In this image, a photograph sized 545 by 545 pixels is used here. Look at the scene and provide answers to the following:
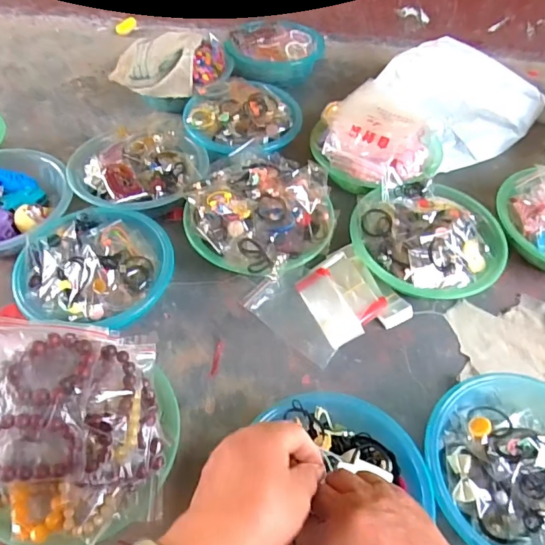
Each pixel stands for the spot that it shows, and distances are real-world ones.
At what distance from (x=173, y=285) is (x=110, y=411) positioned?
30.4cm

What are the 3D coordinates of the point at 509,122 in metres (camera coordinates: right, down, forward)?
(0.496, -0.314, 1.022)

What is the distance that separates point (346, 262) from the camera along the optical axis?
2.568ft

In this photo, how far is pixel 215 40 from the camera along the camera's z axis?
1.084m

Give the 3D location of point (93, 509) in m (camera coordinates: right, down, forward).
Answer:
(-0.192, 0.255, 0.525)

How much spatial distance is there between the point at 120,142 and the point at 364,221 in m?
0.457

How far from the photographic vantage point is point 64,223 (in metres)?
0.758

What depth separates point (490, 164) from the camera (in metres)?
1.031

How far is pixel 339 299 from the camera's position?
2.436 ft

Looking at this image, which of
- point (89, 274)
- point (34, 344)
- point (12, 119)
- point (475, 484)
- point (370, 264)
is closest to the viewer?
point (34, 344)

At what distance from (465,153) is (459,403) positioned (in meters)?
0.554

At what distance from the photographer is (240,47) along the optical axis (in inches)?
43.04

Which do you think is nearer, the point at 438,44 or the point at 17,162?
the point at 17,162

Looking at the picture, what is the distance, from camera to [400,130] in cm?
80.0

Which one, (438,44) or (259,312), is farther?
(438,44)

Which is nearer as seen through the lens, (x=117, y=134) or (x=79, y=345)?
(x=79, y=345)

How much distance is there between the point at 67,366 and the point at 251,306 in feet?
1.032

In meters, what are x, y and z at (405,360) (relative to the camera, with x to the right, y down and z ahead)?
(0.196, 0.129, 0.720)

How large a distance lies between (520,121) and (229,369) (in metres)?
0.812

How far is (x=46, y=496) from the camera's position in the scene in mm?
527

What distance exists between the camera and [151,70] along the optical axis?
3.232 ft

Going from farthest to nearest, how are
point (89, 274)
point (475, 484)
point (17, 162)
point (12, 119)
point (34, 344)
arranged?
point (12, 119) → point (17, 162) → point (89, 274) → point (475, 484) → point (34, 344)

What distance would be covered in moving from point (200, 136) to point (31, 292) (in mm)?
417
